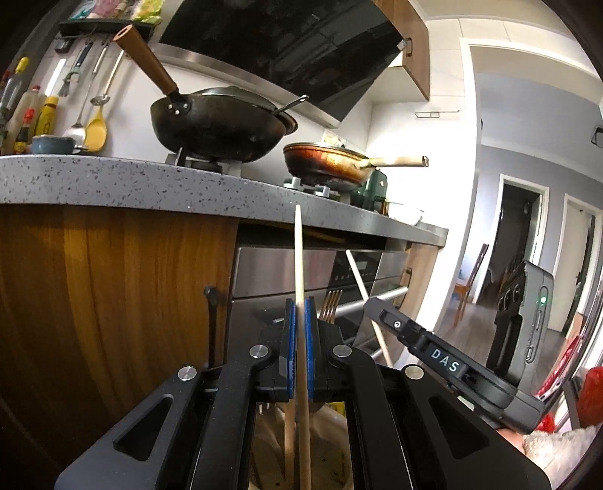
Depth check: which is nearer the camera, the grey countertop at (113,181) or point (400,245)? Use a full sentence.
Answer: Comparing how far the grey countertop at (113,181) and point (400,245) are from the camera, the nearer is the grey countertop at (113,181).
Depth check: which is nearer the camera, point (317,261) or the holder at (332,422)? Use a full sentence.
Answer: Comparing how far point (317,261) and the holder at (332,422) are from the camera, the nearer is the holder at (332,422).
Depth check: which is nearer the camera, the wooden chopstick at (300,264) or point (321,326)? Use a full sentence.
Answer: Comparing how far the wooden chopstick at (300,264) and point (321,326) are from the camera, the nearer is point (321,326).
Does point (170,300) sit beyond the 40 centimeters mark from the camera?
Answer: no
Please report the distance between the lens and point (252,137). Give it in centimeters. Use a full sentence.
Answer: In this image, the depth of point (252,137) is roughly 45.4 centimeters.
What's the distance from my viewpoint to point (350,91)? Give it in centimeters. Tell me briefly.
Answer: Measured from the camera, point (350,91) is 87.6 centimeters away.
